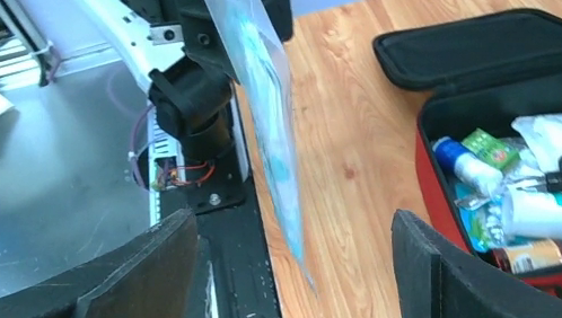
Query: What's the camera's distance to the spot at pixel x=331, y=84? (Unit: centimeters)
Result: 69.4 cm
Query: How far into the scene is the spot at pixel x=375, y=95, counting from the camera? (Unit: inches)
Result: 26.1 in
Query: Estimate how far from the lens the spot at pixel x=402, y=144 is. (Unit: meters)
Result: 0.601 m
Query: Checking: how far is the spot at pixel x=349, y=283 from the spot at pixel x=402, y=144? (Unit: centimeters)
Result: 19.5 cm
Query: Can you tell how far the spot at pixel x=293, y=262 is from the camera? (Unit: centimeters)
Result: 53.0 cm
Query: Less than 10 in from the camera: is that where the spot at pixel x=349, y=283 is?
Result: no
